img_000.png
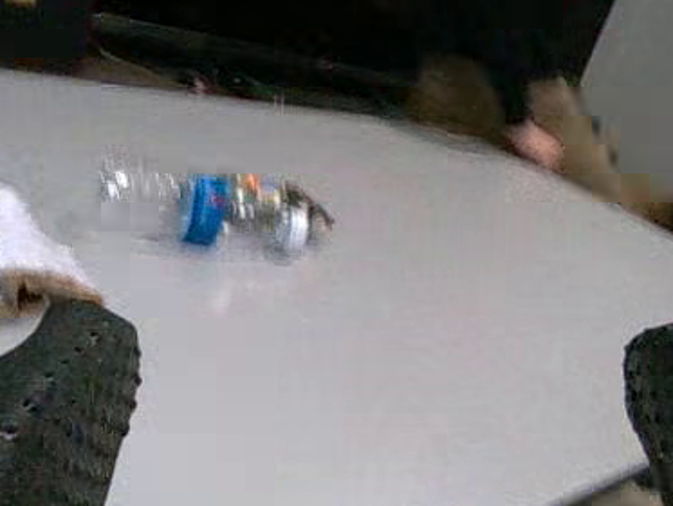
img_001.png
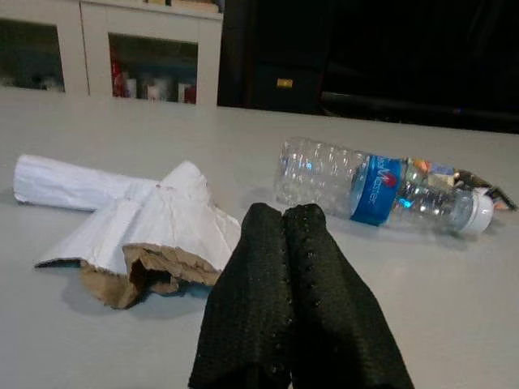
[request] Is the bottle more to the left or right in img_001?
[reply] Right.
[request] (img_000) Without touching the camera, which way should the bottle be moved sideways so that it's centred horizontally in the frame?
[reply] Right.
